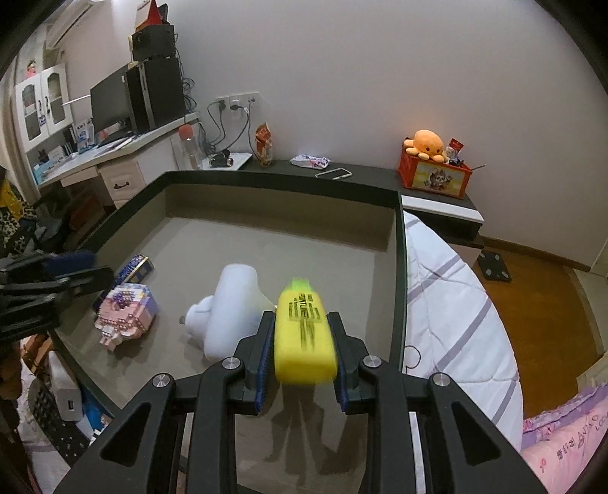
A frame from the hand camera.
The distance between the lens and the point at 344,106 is 94 cm.
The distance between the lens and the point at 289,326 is 10 cm.
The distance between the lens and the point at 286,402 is 13 cm.
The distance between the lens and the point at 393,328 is 12 cm.
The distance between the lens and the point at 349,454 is 10 cm.
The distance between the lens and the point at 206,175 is 24 cm.
